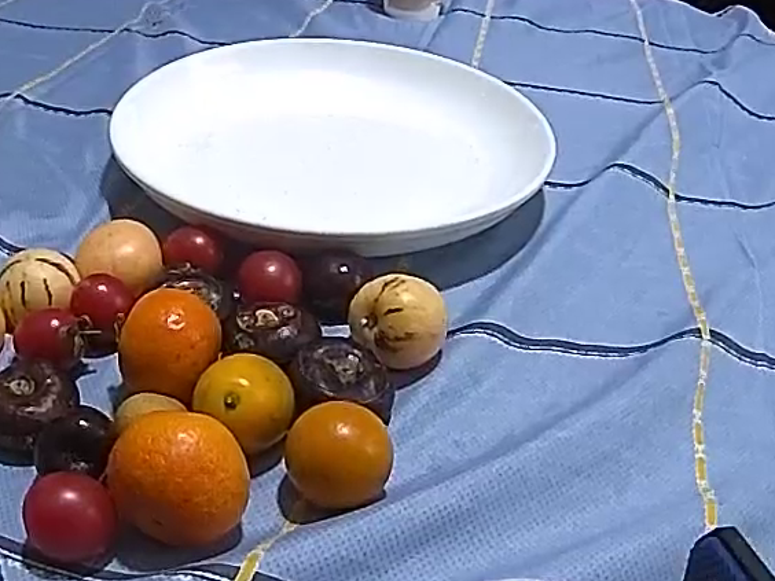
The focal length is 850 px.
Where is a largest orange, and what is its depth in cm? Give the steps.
Location: (180, 475)
Endpoints: (110, 452), (247, 502)
Size in pixels = √((247 − 110)² + (502 − 452)²) = 146 px
Real size ≈ 4.7 cm
Depth = focal length × real size ÷ size in pixels = 850 × 4.7 ÷ 146 = 27.4 cm
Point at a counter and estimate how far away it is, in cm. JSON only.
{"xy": [620, 466], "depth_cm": 31.7}
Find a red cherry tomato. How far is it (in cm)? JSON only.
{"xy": [70, 517], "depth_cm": 25.8}
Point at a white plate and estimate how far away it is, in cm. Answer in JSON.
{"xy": [331, 150], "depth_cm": 51.2}
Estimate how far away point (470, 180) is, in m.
0.491
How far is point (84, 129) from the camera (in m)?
0.541
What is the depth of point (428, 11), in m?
0.760
